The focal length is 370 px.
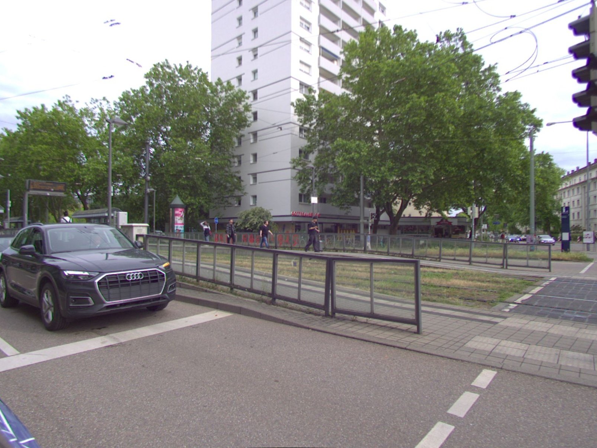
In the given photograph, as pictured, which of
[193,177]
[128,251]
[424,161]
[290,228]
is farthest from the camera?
[290,228]

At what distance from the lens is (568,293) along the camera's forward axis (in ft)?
29.7

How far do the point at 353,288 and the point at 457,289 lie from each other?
2.61 m

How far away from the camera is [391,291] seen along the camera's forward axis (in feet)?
30.2

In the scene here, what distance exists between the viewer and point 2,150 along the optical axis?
52279 mm

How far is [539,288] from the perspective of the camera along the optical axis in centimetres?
990

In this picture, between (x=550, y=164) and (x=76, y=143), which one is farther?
(x=550, y=164)

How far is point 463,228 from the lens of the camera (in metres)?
62.2

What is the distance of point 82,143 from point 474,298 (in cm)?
5586

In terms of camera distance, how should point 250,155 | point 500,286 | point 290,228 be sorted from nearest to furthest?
point 500,286 → point 290,228 → point 250,155

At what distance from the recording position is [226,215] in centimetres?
5344

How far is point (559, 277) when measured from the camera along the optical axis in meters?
12.8

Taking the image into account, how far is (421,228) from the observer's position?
63.0 m

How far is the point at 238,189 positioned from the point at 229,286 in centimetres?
4076

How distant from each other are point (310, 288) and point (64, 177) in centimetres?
4947

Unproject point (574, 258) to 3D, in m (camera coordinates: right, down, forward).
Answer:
(14.45, 1.74, 19.79)

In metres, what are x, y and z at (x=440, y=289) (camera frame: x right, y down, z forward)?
(3.64, 1.63, 9.62)

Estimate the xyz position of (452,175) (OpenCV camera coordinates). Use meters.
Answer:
(15.67, -4.78, 38.14)

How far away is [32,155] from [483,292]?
55.0m

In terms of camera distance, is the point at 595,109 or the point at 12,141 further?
the point at 12,141

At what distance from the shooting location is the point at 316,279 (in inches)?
452

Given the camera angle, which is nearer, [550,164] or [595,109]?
[595,109]

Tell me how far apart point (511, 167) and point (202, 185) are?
3688 centimetres
